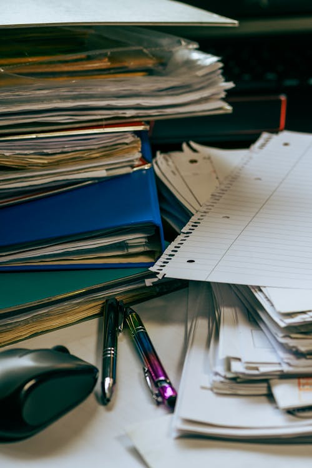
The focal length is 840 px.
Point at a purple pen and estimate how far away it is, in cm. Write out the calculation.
Position in the image: (151, 360)
Edge pixels: (127, 307), (171, 408)
Size in the image = sqrt((171 - 127)**2 + (408 - 307)**2) = 110 px
Actual size ~ 8.4 cm
Depth = focal length * actual size / size in the image = 840 * 8.4 / 110 = 64.1 cm
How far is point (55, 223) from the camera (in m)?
0.733
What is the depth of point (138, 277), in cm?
71.6
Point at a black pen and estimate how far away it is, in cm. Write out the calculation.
Position in the image: (110, 345)
Edge pixels: (106, 404), (113, 297)
Size in the image = sqrt((113 - 106)**2 + (404 - 297)**2) = 107 px
Actual size ~ 8.4 cm
Depth = focal length * actual size / size in the image = 840 * 8.4 / 107 = 65.9 cm
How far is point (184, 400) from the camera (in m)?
0.588
